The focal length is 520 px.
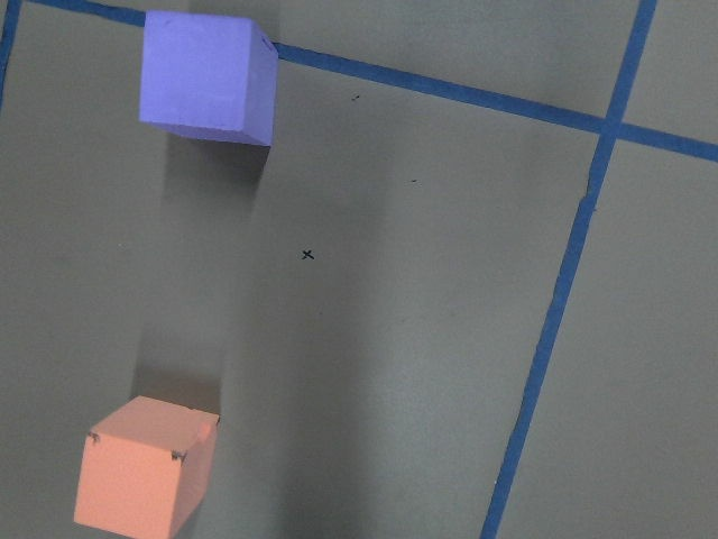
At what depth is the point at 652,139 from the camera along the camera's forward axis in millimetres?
320

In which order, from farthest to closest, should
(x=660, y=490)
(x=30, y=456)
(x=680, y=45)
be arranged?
1. (x=30, y=456)
2. (x=660, y=490)
3. (x=680, y=45)

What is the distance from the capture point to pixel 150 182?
350 millimetres

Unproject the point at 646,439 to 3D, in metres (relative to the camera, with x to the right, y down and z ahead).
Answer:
(0.187, 0.112, 0.338)

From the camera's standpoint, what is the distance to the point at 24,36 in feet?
1.142

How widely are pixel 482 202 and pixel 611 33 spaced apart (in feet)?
0.418

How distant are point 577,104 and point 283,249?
20.8 cm

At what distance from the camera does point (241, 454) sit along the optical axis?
0.362 meters

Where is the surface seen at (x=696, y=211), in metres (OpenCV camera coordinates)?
(0.209, -0.035, 0.322)

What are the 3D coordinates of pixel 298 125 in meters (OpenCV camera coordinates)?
(-0.040, -0.093, 0.338)

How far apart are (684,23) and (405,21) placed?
0.169 m

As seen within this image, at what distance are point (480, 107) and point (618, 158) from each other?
0.300ft

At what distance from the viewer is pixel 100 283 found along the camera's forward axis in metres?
0.359

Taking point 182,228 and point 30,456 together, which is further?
point 30,456

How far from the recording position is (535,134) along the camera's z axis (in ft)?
1.068

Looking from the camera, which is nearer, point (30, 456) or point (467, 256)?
point (467, 256)

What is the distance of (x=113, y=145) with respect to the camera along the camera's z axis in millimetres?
350

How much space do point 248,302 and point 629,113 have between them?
272 mm

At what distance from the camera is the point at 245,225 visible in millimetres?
347

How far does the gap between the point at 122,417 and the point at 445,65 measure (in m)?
0.302

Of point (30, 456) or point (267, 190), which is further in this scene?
point (30, 456)

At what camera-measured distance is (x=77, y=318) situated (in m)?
0.363

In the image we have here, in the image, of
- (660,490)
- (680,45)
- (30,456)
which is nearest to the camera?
(680,45)
